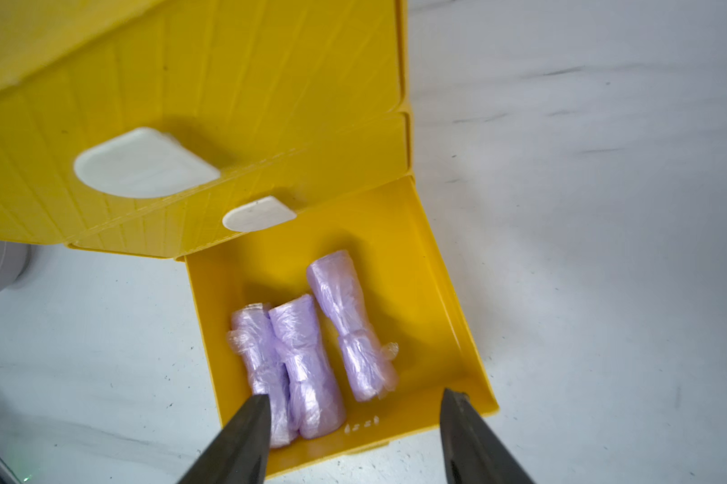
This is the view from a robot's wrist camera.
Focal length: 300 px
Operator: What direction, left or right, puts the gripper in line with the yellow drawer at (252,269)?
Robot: Left.
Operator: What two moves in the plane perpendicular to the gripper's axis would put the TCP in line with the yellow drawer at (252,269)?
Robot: Left by 10.1 centimetres, down by 6.7 centimetres.
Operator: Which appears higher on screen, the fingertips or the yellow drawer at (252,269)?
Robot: The yellow drawer at (252,269).
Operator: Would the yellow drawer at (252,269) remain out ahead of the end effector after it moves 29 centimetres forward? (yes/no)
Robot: No.
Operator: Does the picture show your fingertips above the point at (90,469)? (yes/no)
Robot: Yes.
